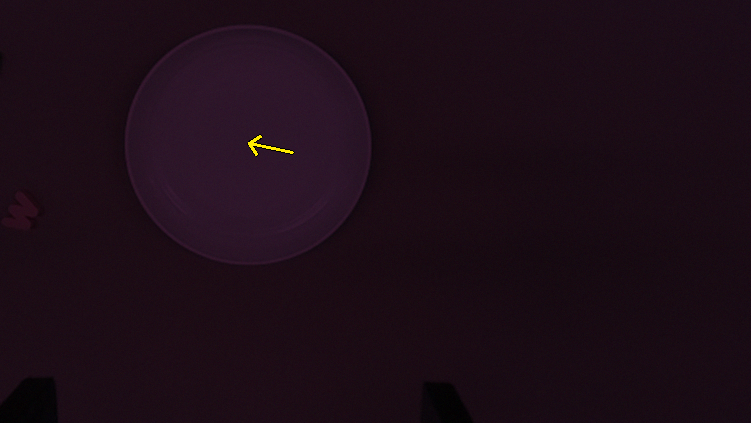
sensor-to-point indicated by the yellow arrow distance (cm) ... 51.9
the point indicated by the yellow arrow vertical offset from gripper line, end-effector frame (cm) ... up: 4.1
